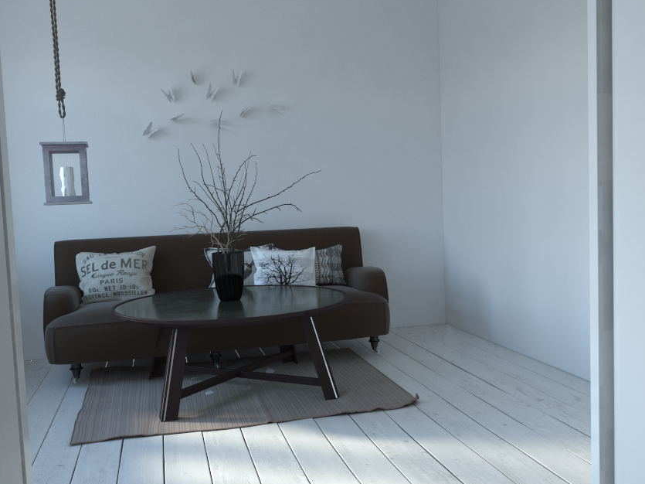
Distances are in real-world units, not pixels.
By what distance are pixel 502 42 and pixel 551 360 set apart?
2.05 metres

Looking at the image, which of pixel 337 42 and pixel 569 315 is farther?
pixel 337 42

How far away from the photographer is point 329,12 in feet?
17.1

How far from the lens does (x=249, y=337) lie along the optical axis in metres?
4.19

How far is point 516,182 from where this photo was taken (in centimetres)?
436

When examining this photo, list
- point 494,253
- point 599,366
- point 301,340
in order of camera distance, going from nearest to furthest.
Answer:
1. point 599,366
2. point 301,340
3. point 494,253

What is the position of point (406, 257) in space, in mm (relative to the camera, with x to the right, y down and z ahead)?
(672, 121, 5449)

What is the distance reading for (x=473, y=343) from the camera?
15.6 ft

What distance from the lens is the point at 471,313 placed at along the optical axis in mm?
5086

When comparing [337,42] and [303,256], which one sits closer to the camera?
[303,256]

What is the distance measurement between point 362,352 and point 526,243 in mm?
1300

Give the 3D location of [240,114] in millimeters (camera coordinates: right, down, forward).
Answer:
(-601, -938, 5059)

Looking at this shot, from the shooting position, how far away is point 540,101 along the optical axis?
4.05 meters

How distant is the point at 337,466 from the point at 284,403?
34.7 inches

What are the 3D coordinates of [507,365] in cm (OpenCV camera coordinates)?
(112, 75, 412)

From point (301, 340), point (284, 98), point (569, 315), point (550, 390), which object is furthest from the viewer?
point (284, 98)

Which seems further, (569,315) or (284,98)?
(284,98)

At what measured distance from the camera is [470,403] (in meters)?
3.39

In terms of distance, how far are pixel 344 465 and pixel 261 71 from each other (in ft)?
10.8

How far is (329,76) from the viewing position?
523 cm

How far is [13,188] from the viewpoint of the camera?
187 inches

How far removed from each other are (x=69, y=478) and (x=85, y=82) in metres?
3.04

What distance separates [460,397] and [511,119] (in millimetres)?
1881
